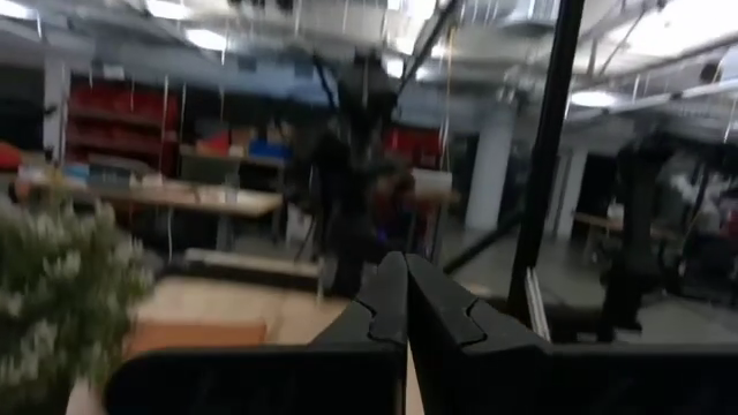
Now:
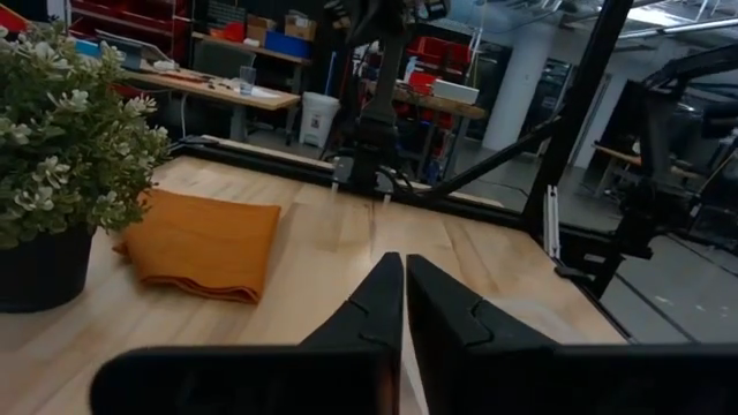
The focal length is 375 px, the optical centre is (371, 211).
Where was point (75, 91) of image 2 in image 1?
[69, 255]
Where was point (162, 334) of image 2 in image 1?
out of view
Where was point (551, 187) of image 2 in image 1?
[530, 269]
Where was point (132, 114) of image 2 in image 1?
[119, 264]
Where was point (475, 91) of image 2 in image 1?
[449, 178]
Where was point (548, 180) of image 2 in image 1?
[526, 262]
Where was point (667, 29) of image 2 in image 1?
[610, 109]
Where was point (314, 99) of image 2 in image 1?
hidden
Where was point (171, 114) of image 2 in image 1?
[158, 228]
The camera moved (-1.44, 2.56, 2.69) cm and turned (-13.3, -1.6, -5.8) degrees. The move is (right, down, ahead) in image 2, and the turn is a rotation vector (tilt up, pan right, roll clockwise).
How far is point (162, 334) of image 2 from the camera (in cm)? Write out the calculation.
Match in image 1: out of view, so can't triangulate
Depth by eye ≈ 30.9 cm
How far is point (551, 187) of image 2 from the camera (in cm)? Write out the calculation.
Match in image 1: (530, 269)
Lens distortion: small
With the camera's turn undone = (530, 269) rotated by (13.3, 1.6, 5.8) degrees = (538, 198)
Parallax in x = 538 - 551 = -13 px
Pixels from centre = 538 - 371 = 167 px
Depth = (focal length * move right - pixels from centre * move ahead) / parallax = (375 * (-1.44) - 167 * 2.69) / (-13) = (-540 - 449.23) / (-13) = -989.23 / (-13) = 76.1 cm
